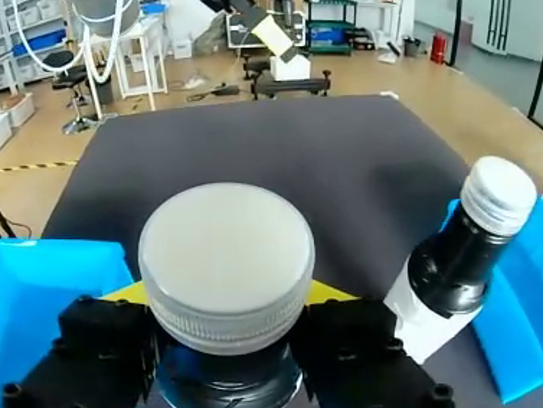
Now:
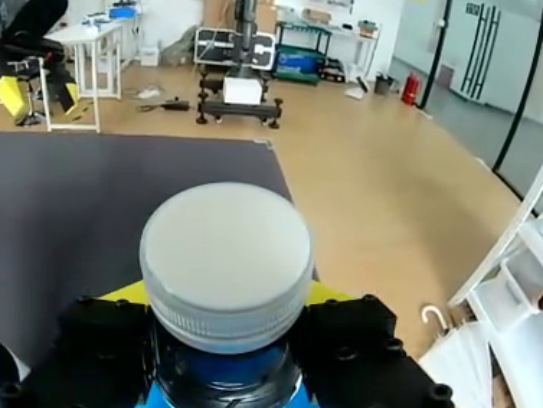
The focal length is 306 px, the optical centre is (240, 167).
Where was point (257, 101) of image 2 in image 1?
[306, 76]
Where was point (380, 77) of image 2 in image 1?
[408, 39]
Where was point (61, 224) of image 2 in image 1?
[277, 178]
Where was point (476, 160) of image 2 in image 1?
[511, 109]
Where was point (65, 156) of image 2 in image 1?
[227, 123]
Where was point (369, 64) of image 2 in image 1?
[396, 28]
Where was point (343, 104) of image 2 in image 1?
[378, 70]
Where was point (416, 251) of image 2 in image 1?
hidden
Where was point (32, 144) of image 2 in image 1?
[177, 119]
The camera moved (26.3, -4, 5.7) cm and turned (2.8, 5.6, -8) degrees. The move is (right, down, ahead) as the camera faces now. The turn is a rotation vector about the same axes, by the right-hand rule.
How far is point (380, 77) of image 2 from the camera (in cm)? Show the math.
Same point in image 1: (408, 39)
Lens distortion: too large to triangulate
Estimated depth ≈ 381.8 cm
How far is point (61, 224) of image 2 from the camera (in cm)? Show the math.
Same point in image 1: (277, 178)
Lens distortion: too large to triangulate
Estimated depth ≈ 37.8 cm
